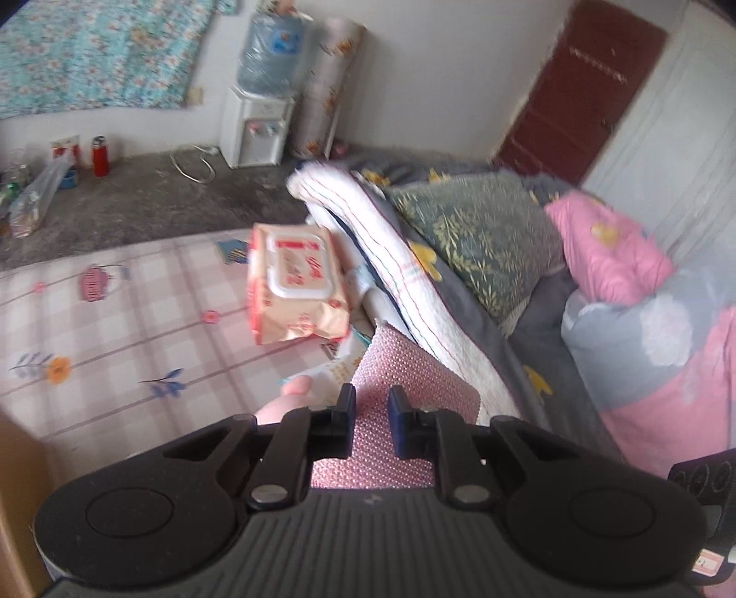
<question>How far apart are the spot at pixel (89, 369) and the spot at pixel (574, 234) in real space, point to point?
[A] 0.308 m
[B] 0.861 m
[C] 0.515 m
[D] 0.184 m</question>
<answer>[B] 0.861 m</answer>
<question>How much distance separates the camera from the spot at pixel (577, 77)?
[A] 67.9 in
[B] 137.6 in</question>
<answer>[A] 67.9 in</answer>
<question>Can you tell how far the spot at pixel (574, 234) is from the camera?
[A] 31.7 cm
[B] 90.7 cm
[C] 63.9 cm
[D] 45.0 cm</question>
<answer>[C] 63.9 cm</answer>
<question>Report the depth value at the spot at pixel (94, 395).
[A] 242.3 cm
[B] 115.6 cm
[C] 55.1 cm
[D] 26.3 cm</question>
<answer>[D] 26.3 cm</answer>
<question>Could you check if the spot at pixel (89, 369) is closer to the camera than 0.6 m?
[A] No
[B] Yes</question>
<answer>[B] Yes</answer>
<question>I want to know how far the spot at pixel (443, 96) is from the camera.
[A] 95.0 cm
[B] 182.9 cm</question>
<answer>[B] 182.9 cm</answer>
